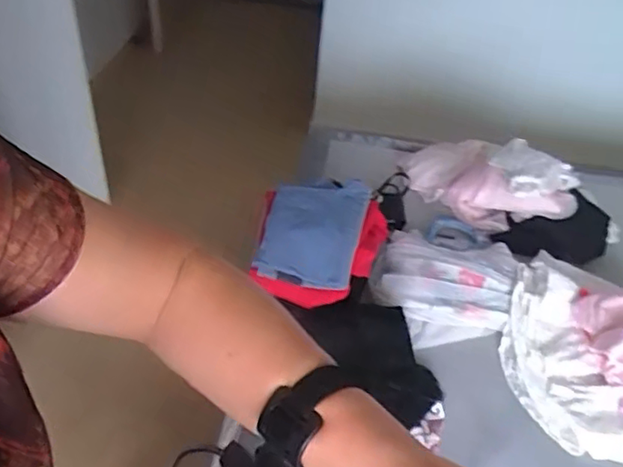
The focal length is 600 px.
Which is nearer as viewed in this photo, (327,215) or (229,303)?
(229,303)

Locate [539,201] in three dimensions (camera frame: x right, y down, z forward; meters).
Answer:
(0.529, -0.074, 1.384)

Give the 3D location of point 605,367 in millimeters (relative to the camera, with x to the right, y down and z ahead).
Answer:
(554, 253, 1125)

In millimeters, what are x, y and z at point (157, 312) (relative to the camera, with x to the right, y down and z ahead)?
(-101, 52, 393)

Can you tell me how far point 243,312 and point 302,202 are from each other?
927 millimetres

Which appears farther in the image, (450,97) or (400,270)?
(450,97)

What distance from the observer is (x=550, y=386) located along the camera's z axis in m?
1.135

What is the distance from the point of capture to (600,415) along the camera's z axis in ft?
3.558

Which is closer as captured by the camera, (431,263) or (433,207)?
(431,263)

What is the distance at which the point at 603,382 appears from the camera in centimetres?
112.0

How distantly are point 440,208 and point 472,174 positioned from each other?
0.429 ft

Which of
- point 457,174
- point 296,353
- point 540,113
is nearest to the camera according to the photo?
point 296,353

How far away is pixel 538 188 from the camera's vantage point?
1371mm

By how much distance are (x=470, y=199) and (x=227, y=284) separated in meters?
1.148

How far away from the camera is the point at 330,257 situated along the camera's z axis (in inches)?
48.50

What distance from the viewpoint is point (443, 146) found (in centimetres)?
169.4

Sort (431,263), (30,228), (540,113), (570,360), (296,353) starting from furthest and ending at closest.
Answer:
(540,113)
(431,263)
(570,360)
(296,353)
(30,228)

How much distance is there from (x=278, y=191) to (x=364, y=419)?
102.7cm

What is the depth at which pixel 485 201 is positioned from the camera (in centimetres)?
143.9

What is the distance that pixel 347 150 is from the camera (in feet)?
5.769

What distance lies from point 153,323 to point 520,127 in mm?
2407

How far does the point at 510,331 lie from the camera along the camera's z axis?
3.980 feet

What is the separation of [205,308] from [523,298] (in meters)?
1.003
